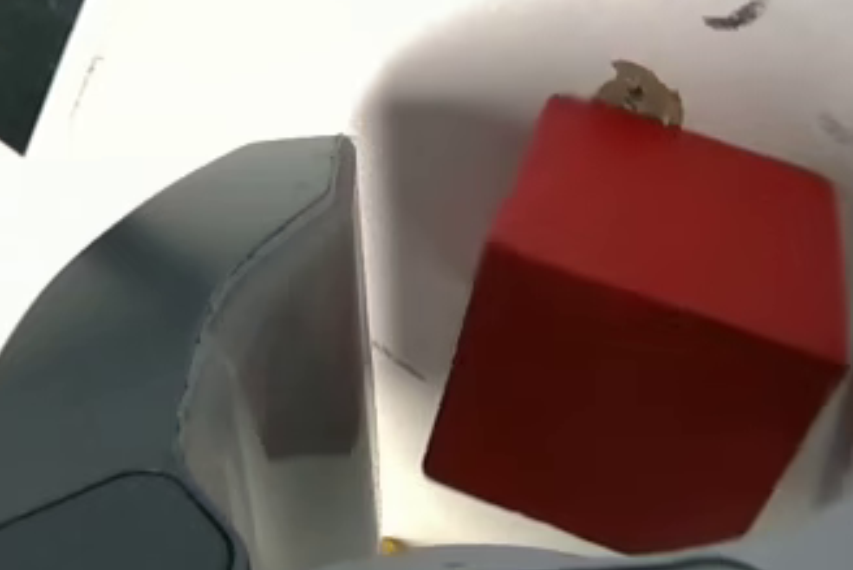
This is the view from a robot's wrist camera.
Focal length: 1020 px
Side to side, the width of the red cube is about 4 centimeters.
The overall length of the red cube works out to 5 centimeters.
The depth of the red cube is 11 centimeters.
